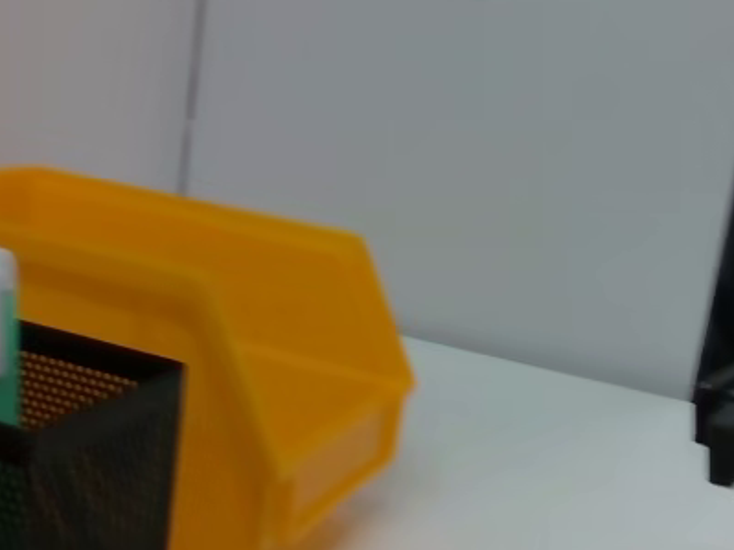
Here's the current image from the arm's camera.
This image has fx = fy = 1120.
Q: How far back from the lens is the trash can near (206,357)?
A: 0.379 m.
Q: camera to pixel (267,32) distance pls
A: Pixel (267,32) sits about 0.831 m away.
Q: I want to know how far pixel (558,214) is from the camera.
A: Roughly 0.792 m.
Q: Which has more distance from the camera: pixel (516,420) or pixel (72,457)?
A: That's pixel (516,420).
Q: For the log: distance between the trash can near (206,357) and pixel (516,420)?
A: Close to 0.328 m.
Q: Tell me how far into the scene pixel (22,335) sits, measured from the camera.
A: It's about 0.328 m away.
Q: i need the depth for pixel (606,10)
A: That's 0.761 m.
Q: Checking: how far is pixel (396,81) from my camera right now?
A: Roughly 0.809 m from the viewpoint.
